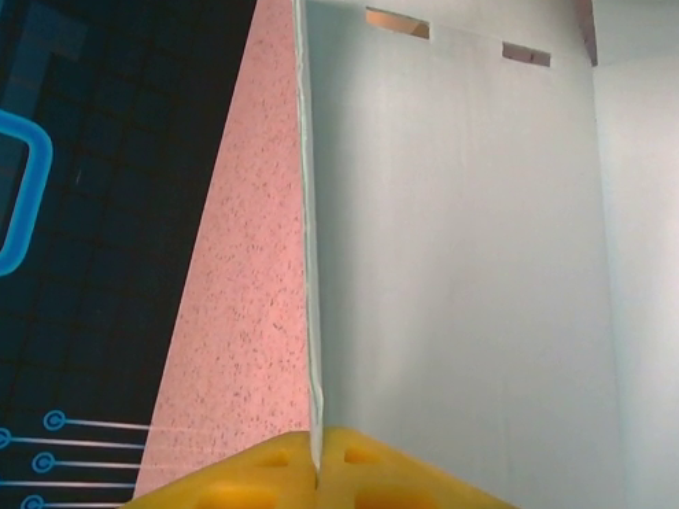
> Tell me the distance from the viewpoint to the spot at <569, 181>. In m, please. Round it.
0.15
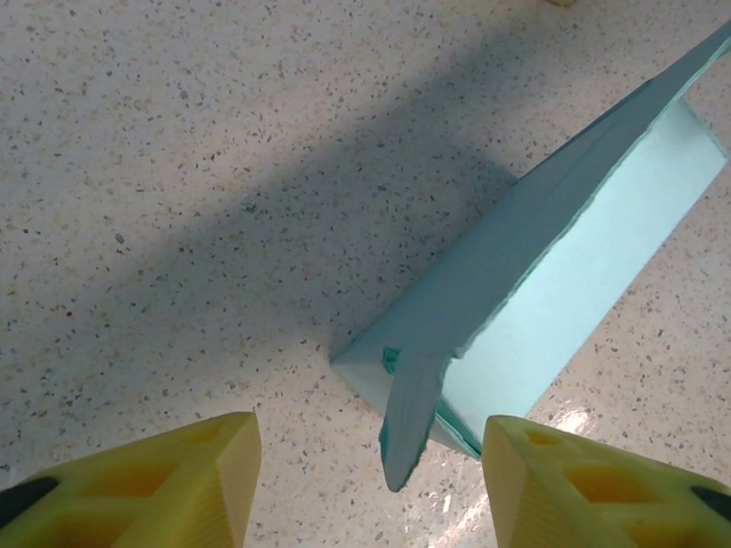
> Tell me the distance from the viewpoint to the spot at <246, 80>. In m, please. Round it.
0.25
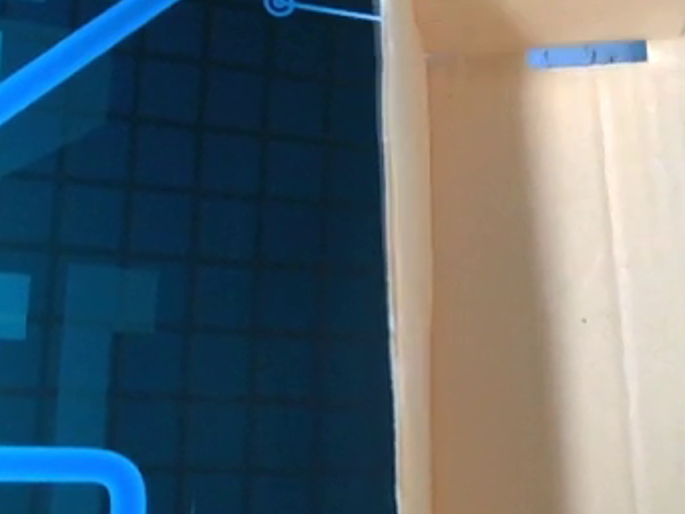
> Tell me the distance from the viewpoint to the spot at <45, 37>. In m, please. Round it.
0.45
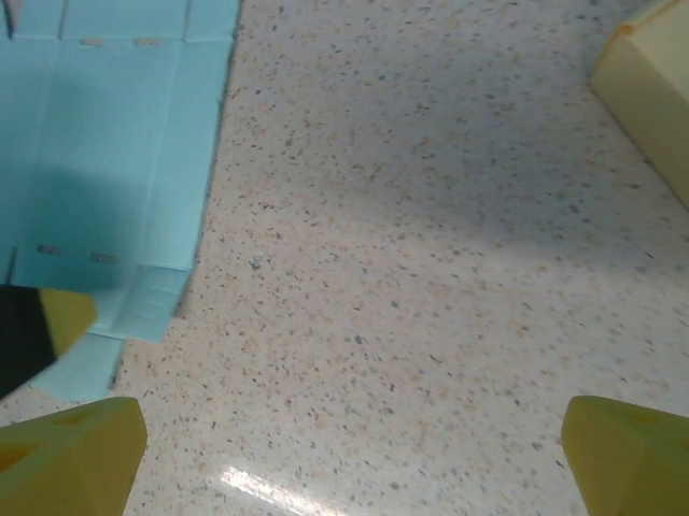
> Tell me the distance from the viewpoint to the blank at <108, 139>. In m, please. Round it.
0.28
